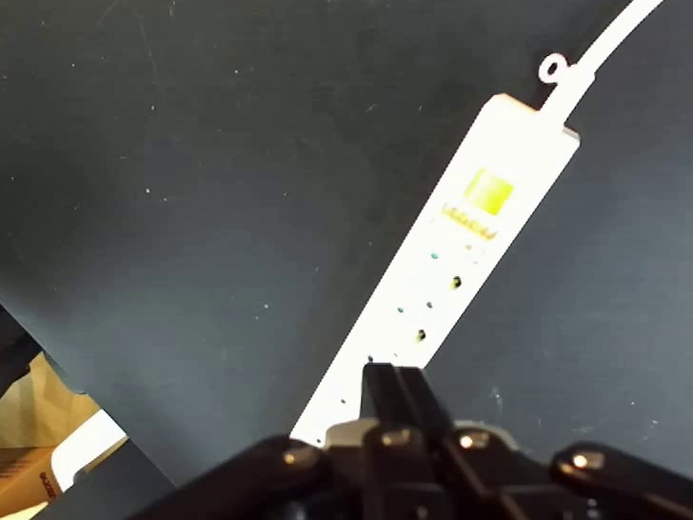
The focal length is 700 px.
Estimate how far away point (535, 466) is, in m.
0.125
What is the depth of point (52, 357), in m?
0.645
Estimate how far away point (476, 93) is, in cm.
38.8
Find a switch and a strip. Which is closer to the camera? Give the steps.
Switch: pixel (490, 192), depth ≈ 37.3 cm
Strip: pixel (395, 306), depth ≈ 43.4 cm
Depths: 37.3 < 43.4
Answer: switch
